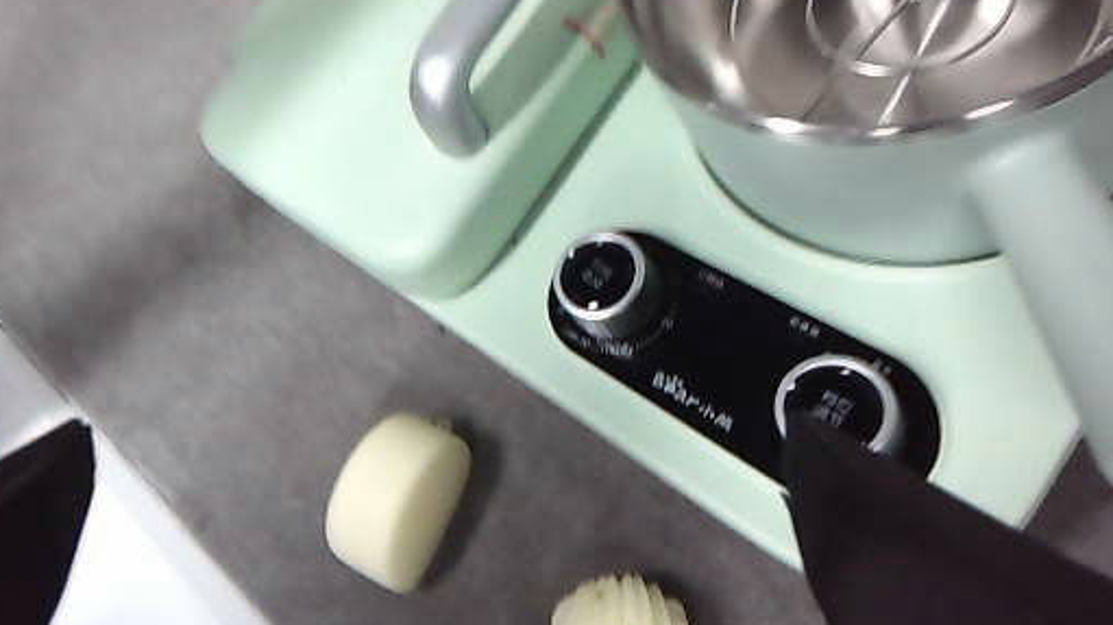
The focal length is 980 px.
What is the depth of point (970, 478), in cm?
27.4
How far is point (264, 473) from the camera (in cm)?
45.2
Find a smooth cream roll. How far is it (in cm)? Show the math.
Position in the image: (397, 501)
Edge pixels: (359, 570), (434, 420)
Span in pixels = sqrt((434 - 359)**2 + (570 - 420)**2) = 168 px
True span ~ 6.3 cm
Distance = focal length * true span / span in pixels = 980 * 6.3 / 168 = 36.8 cm
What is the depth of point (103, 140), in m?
0.62
